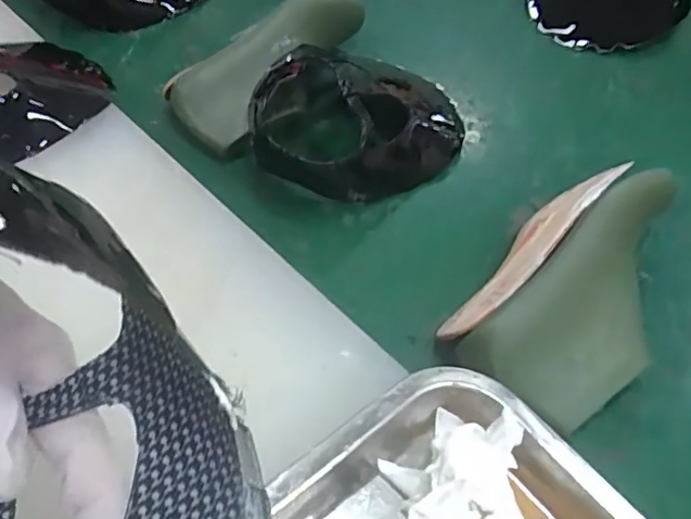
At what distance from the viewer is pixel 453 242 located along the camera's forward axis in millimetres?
484

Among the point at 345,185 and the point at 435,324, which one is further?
the point at 345,185

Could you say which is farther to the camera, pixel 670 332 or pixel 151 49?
pixel 151 49

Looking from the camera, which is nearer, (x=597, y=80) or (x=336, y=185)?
(x=336, y=185)

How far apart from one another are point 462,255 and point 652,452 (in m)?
0.165

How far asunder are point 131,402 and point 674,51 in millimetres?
622

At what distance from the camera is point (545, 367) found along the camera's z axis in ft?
1.275

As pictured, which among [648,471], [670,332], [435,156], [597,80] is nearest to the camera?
[648,471]

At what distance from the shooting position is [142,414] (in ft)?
0.673

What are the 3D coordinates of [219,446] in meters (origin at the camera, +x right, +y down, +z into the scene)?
(-0.039, 0.056, 0.192)

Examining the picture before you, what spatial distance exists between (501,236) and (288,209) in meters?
0.165

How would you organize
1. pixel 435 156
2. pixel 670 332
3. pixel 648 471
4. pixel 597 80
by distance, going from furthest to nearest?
1. pixel 597 80
2. pixel 435 156
3. pixel 670 332
4. pixel 648 471

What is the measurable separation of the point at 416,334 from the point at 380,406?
0.108 m

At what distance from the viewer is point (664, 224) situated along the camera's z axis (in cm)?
49.8

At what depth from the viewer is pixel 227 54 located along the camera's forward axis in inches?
20.56

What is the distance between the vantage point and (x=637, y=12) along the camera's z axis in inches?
25.16

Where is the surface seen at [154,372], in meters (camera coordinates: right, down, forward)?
(-0.064, 0.038, 0.205)

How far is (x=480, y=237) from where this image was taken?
490 millimetres

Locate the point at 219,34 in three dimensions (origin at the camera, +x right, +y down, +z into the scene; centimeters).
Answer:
(-13.7, -24.6, 64.7)

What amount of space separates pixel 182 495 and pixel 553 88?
0.534m

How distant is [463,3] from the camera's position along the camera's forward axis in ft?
2.275

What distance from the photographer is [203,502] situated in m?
0.196

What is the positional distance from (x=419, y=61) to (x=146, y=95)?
0.884 ft
